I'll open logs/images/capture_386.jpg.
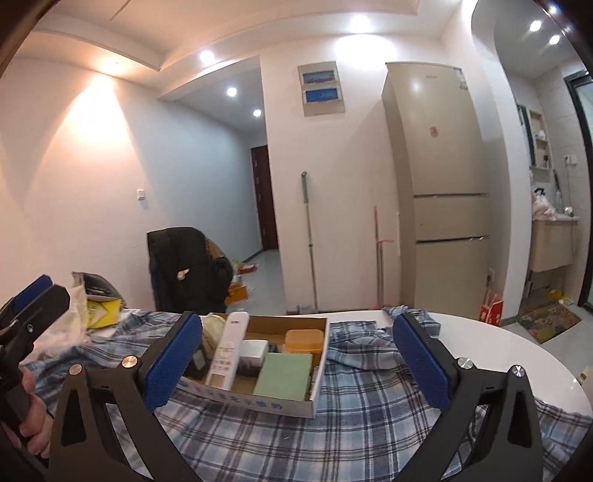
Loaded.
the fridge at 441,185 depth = 1.01 m.
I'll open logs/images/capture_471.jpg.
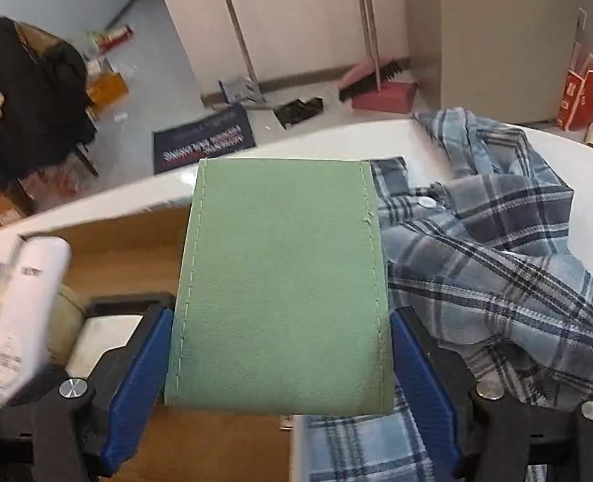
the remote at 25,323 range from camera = 0.15 m.
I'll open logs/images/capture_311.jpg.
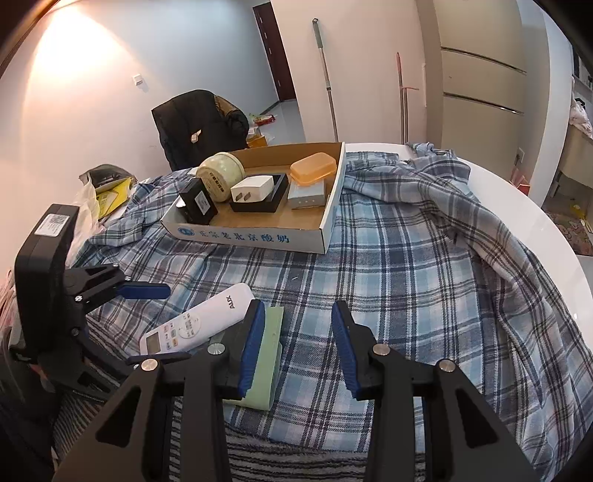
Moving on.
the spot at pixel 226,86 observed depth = 2.35 m.
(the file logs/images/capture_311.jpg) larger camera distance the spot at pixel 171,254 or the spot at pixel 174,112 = The spot at pixel 174,112.
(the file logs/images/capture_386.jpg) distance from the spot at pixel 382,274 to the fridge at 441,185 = 0.70 m.
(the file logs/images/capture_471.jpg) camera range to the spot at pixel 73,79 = 1.10 m.
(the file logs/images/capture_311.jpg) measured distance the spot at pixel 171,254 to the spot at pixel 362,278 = 0.26 m.
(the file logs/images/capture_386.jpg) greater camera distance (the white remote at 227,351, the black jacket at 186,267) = The black jacket.
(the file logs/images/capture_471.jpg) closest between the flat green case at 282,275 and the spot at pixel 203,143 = The flat green case at 282,275.
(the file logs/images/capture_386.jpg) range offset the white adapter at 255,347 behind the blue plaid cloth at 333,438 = 0.14 m.
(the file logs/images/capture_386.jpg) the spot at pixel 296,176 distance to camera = 1.68 m.
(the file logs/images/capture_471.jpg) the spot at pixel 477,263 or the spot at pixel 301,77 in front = The spot at pixel 477,263.
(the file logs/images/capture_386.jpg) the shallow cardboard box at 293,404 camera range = 0.21 m.
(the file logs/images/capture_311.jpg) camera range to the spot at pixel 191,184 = 0.28 m.
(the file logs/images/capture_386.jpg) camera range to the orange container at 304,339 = 0.32 m.
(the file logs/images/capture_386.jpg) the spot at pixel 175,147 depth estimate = 2.22 m.
